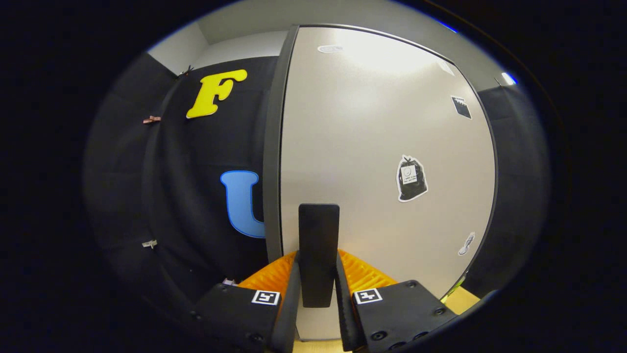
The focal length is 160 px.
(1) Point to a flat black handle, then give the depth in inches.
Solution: (318, 245), 4.2 in
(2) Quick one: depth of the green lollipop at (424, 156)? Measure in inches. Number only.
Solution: Not found.
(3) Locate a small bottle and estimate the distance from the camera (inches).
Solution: Small bottle not found.
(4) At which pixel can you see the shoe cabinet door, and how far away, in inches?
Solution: (372, 147), 5.7 in
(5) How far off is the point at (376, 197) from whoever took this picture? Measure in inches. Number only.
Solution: 5.8
